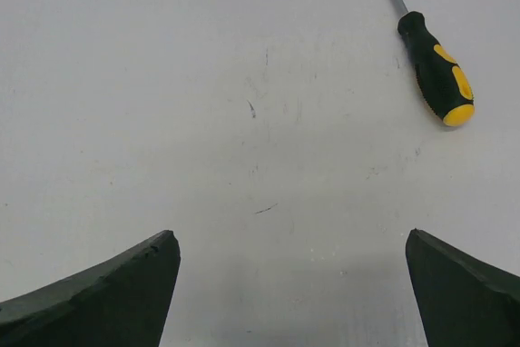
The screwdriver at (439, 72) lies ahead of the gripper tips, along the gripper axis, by 0.116 m.
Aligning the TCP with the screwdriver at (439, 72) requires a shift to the right.
